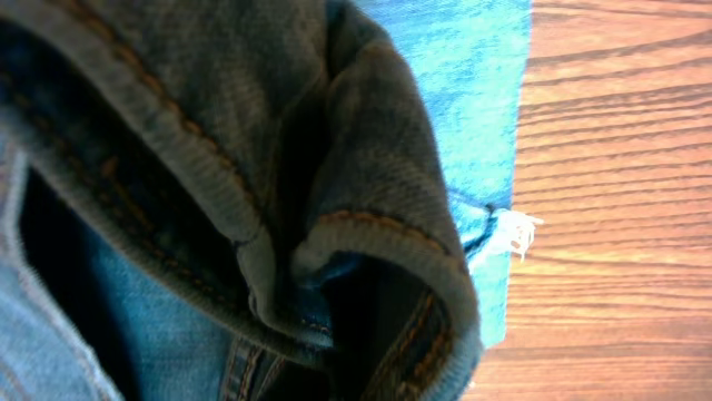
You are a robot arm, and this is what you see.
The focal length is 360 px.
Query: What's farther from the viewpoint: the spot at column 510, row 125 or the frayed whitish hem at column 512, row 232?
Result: the frayed whitish hem at column 512, row 232
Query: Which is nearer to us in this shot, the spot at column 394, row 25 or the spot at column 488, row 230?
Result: the spot at column 394, row 25
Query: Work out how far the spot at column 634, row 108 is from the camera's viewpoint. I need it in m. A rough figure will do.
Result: about 0.18m
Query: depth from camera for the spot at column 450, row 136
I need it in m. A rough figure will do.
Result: about 0.16m
